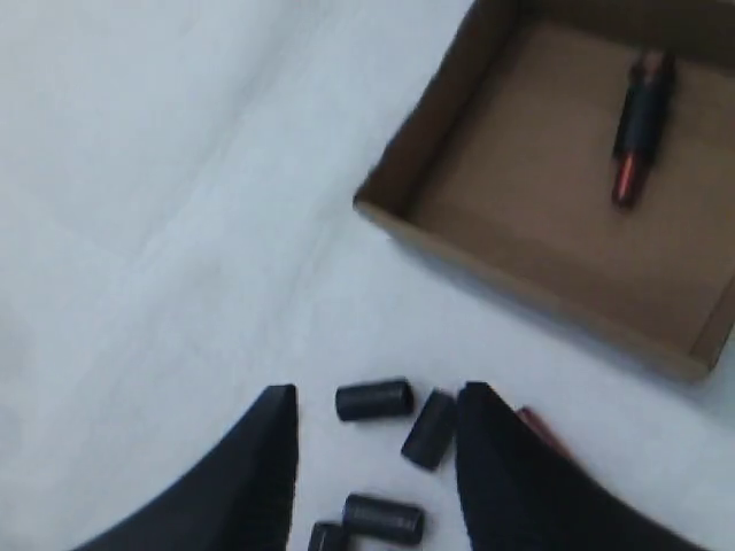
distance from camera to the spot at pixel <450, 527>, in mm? ~255 millimetres.
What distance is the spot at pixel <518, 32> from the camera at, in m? ~0.291 metres.
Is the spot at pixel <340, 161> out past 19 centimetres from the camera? Yes.
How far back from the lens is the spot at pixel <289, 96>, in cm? ~33.1 centimetres.
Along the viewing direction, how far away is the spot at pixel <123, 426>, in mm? ~322 millimetres.
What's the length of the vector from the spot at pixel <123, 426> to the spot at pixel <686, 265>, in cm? ~30.1 centimetres.
